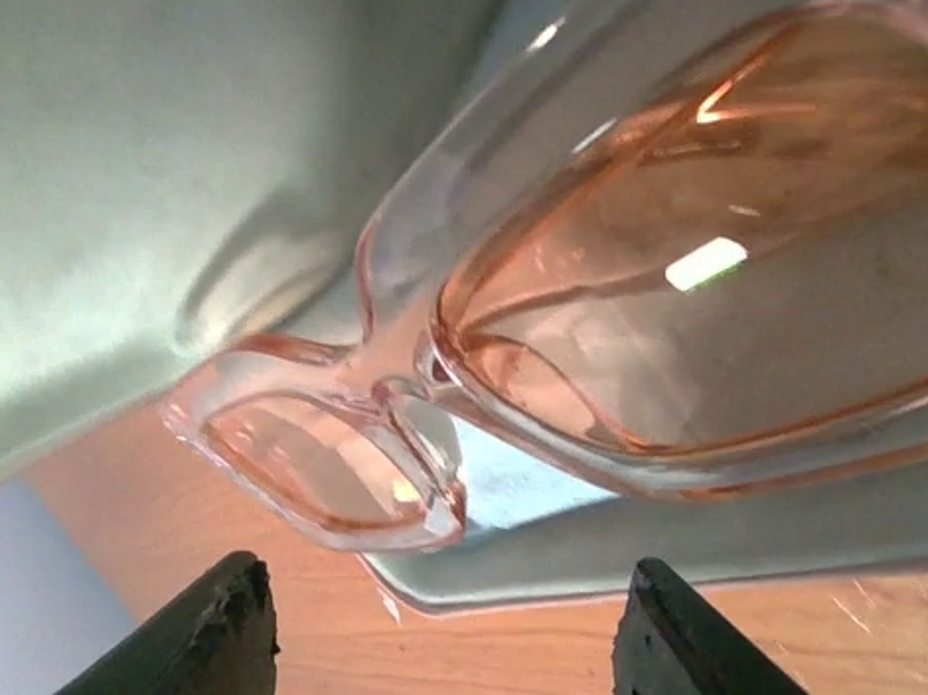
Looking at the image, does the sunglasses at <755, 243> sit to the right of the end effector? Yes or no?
Yes.

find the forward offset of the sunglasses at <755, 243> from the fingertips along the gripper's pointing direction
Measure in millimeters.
Still 10 mm.

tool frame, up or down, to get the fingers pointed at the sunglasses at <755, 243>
You'd move up.

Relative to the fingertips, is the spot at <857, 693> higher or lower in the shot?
The spot at <857, 693> is lower in the shot.

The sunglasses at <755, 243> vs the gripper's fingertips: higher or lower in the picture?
In the picture, the sunglasses at <755, 243> appears higher than the gripper's fingertips.

